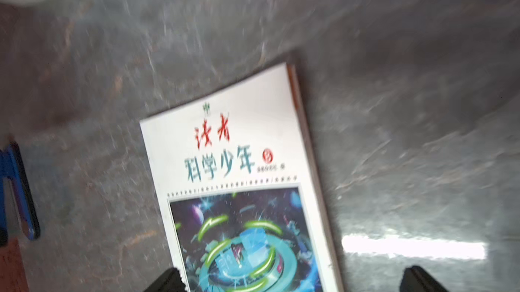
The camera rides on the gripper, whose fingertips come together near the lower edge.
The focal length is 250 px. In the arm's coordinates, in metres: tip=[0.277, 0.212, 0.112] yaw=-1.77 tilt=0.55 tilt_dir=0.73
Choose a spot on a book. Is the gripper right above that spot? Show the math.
Book: pixel (228, 148)
Where the gripper would land: (354, 191)
Gap right in the picture ≈ -0.117 m
Gap up in the picture ≈ 0.023 m
Picture right, in the arm's axes = (cos(yaw), sin(yaw)) = (cos(-1.77), sin(-1.77)) = (-0.198, -0.980)
Picture up, in the arm's axes = (-sin(yaw), cos(yaw)) = (0.980, -0.198)
Move = gap right · picture right + gap up · picture up = -0.117 · (-0.198, -0.980) + 0.023 · (0.980, -0.198) = (0.046, 0.110) m
Target = tip + move = (0.277, 0.212) + (0.046, 0.110) = (0.323, 0.322) m
Distance to move = √(0.046² + 0.110²) = 0.119 m
Lined up (within 0.02 m)? 0.119 ≥ 0.02, so no
